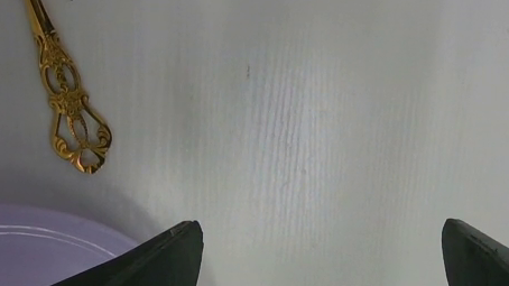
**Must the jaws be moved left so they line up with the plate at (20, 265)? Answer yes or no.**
Yes.

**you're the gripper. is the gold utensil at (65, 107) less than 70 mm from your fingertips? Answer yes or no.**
No.

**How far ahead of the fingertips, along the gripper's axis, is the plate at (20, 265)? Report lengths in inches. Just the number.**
0.6

